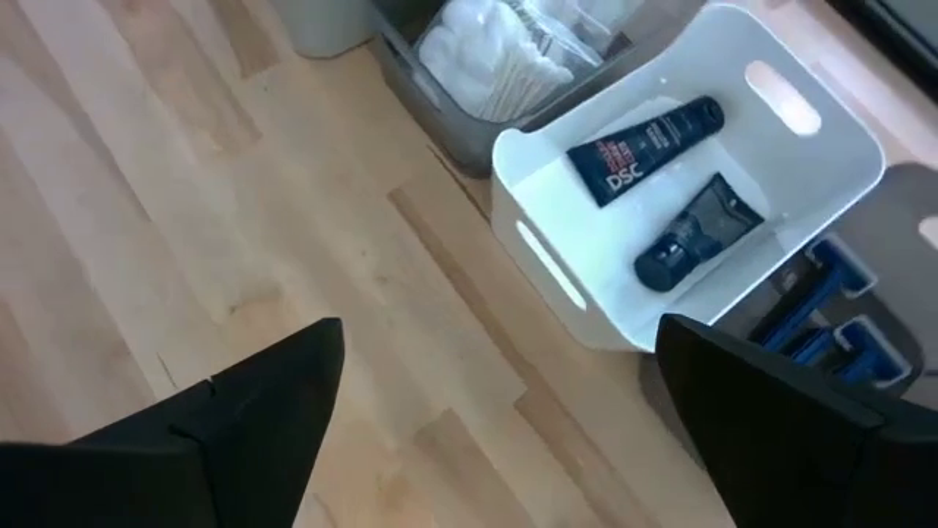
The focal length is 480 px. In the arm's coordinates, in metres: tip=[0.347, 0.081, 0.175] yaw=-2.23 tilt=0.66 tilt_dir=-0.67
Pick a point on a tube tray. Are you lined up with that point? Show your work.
Tube tray: pixel (588, 317)
Where the gripper would land, going straight down: (482, 386)
Gap right in the picture ≈ 0.053 m
Gap up in the picture ≈ 0.032 m
Picture right, in the arm's axes = (cos(yaw), sin(yaw)) = (cos(-2.23), sin(-2.23)) = (-0.612, -0.790)
Picture up, in the arm's axes = (-sin(yaw), cos(yaw)) = (0.790, -0.612)
Move = gap right × picture right + gap up × picture up = 0.053 × (-0.612, -0.790) + 0.032 × (0.790, -0.612) = (-0.007, -0.061) m
Target = tip + move = (0.347, 0.081) + (-0.007, -0.061) = (0.340, 0.020) m
Length of the move = √((-0.007)² + (-0.061)²) = 0.061 m
Lined up (within 0.02 m)? 0.061 ≥ 0.02, so no
